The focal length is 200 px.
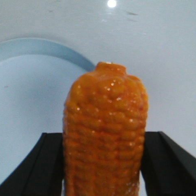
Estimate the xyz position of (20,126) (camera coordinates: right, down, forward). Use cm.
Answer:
(-8.1, 3.0, 21.5)

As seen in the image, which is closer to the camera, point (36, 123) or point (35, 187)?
point (35, 187)

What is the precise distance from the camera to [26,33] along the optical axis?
0.727ft

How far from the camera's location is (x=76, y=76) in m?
0.22

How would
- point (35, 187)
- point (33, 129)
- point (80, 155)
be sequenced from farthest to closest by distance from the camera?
point (33, 129), point (80, 155), point (35, 187)

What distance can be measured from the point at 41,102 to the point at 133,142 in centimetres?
14.5

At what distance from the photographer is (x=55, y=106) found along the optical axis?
216 mm

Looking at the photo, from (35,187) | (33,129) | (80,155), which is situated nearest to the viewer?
(35,187)

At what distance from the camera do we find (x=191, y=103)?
21.8 centimetres

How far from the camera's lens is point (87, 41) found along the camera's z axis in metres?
0.22

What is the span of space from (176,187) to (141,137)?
29 mm

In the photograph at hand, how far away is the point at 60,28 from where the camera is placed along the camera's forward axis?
0.22m

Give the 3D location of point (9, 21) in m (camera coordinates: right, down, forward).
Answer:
(-0.098, -0.085, 0.223)

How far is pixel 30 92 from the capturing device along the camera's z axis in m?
0.22

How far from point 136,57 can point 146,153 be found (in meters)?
0.14

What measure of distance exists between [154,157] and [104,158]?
0.02 m

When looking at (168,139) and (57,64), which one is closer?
(168,139)

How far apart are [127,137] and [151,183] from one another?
0.02 m

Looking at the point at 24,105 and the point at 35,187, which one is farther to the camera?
the point at 24,105

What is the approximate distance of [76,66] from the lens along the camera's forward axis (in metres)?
0.22

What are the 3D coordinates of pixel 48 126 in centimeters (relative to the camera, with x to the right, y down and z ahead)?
(-5.2, 3.0, 21.5)

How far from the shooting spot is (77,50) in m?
0.21

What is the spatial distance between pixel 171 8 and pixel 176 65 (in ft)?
0.21
